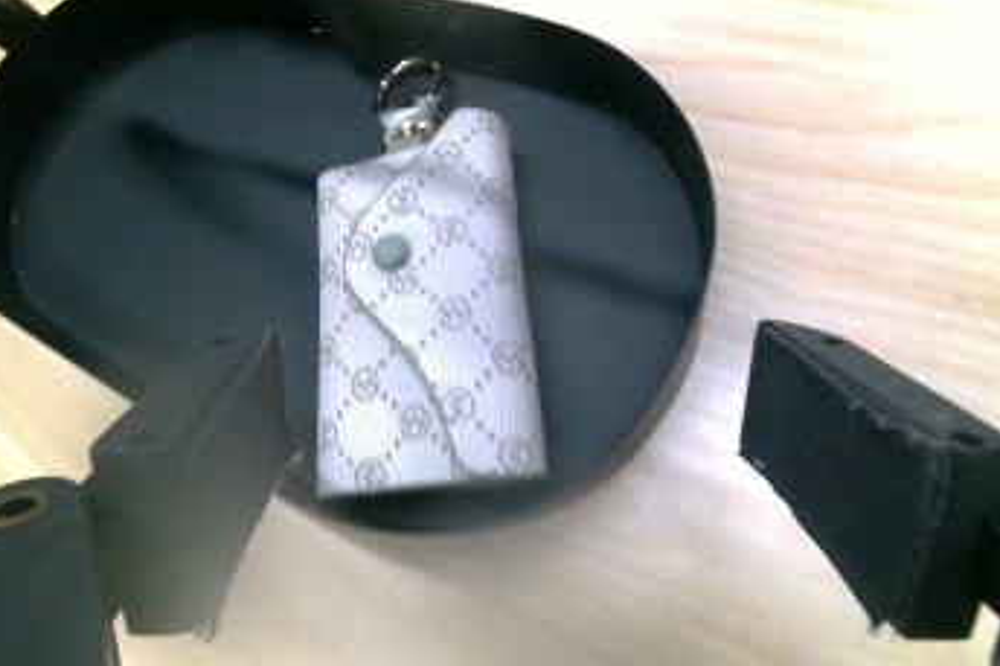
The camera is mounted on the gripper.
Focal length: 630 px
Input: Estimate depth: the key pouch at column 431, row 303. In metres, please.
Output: 0.166 m
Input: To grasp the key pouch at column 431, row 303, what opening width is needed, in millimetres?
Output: 60 mm
